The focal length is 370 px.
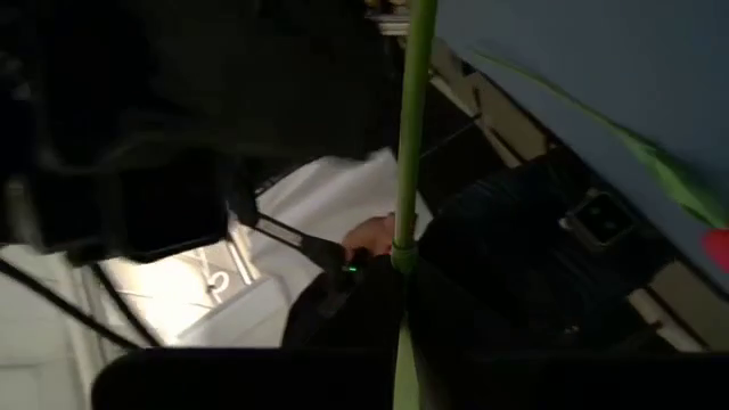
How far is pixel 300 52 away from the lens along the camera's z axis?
0.079m

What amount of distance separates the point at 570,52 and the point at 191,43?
0.320 m

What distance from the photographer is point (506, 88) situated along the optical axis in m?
0.429

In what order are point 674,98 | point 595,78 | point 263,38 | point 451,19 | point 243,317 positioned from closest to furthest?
point 263,38, point 674,98, point 595,78, point 451,19, point 243,317

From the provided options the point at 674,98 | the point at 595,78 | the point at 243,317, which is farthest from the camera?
the point at 243,317

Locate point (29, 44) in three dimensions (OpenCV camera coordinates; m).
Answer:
(-0.075, -0.036, 0.082)

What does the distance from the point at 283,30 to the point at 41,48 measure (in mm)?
54

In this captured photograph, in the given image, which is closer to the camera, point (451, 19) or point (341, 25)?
point (341, 25)

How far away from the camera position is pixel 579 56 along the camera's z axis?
0.302m

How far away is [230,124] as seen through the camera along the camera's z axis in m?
0.088

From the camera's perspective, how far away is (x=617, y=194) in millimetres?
359

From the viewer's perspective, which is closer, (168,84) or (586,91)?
(168,84)

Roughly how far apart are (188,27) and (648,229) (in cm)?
40.6

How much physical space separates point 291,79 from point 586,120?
34.4 centimetres

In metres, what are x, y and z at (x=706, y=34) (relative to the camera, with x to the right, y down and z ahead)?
(0.194, -0.099, 0.211)

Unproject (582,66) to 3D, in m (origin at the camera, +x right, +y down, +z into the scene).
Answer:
(0.179, -0.117, 0.306)

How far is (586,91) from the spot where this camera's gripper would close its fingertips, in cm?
30.0

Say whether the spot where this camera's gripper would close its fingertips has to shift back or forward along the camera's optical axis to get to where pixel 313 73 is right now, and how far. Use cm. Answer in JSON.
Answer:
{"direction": "back", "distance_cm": 2.9}

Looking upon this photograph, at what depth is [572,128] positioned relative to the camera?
1.199ft

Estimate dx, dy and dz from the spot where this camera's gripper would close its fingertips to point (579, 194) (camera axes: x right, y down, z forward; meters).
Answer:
(0.204, -0.031, 0.264)

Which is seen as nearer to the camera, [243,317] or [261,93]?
[261,93]

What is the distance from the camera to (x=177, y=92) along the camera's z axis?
9.1cm

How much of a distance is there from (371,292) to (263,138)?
0.041 metres

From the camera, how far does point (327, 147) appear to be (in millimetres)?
82

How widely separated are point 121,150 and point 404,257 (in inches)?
3.07

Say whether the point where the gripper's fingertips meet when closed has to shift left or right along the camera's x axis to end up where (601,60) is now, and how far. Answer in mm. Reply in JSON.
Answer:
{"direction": "right", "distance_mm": 172}

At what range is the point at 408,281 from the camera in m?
0.088
